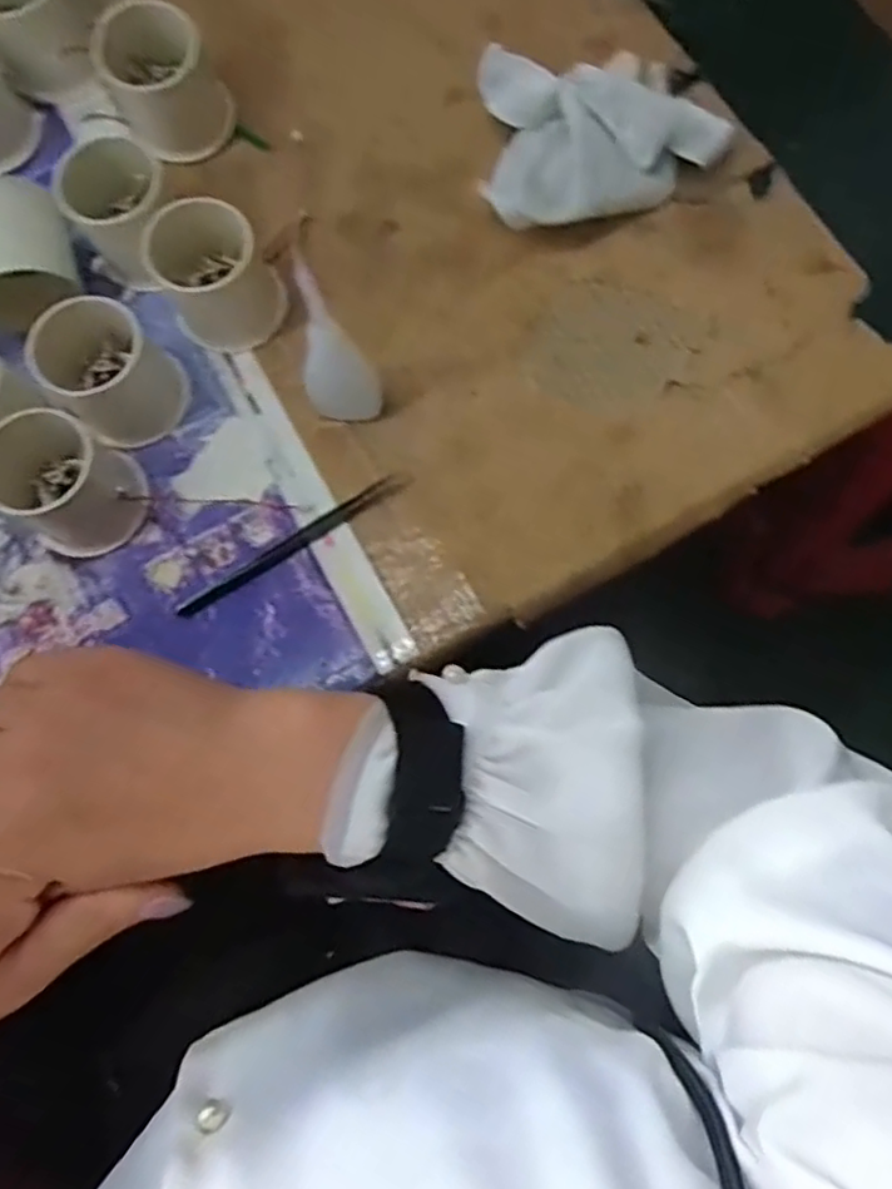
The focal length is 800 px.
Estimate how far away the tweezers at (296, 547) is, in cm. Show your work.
Opposite edges: (177, 615), (399, 478)
Physical size across the line of sight ~ 12.7 cm
Size in pixels = sqrt((399 - 177)**2 + (615 - 478)**2) = 261 px
Depth = focal length * physical size / size in pixels = 800 * 12.7 / 261 = 38.9 cm
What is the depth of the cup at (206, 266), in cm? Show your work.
Opposite edges: (171, 201), (260, 345)
Physical size across the line of sight ~ 8.5 cm
Size in pixels = sqrt((260 - 171)**2 + (345 - 201)**2) = 169 px
Depth = focal length * physical size / size in pixels = 800 * 8.5 / 169 = 40.2 cm
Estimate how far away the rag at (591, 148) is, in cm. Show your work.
Opposite edges: (496, 120), (729, 120)
Physical size across the line of sight ~ 12.5 cm
Size in pixels = 729 - 496 = 233 px
Depth = focal length * physical size / size in pixels = 800 * 12.5 / 233 = 42.9 cm
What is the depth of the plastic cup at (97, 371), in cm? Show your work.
Opposite edges: (48, 308), (164, 438)
Physical size across the line of sight ~ 8.4 cm
Size in pixels = sqrt((164 - 48)**2 + (438 - 308)**2) = 174 px
Depth = focal length * physical size / size in pixels = 800 * 8.4 / 174 = 38.6 cm
